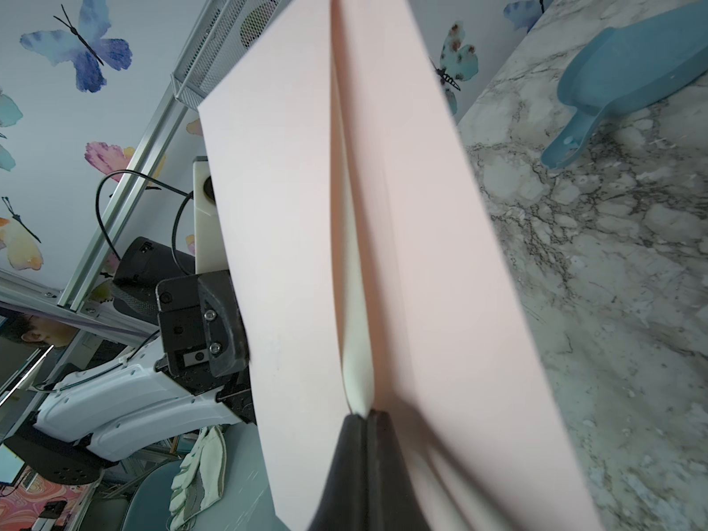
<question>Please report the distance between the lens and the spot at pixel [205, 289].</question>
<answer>0.176 metres</answer>
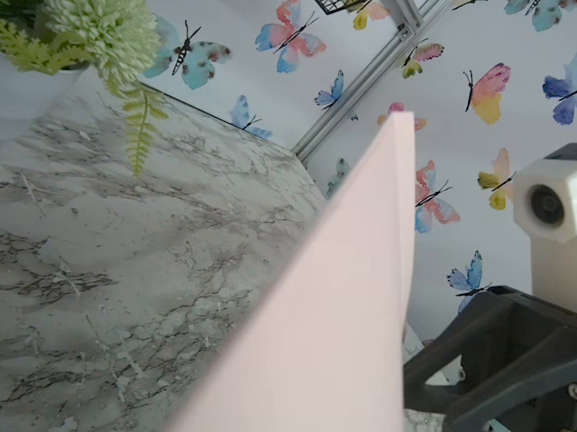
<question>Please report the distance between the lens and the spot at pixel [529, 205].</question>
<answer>0.155 metres</answer>
